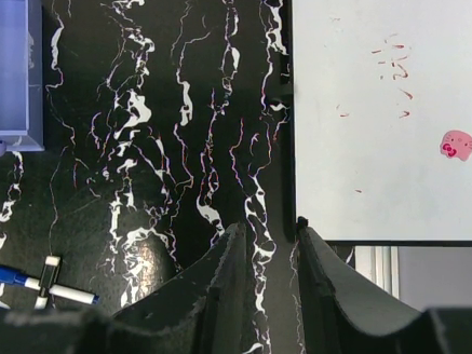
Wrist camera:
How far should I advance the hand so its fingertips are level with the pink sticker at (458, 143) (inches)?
7.2 in
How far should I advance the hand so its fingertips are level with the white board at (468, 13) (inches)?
10.8 in
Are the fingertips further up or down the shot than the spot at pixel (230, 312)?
up
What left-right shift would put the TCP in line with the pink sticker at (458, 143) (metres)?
0.165 m to the right
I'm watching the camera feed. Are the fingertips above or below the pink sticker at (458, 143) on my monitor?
below
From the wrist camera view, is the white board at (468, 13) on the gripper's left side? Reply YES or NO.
NO
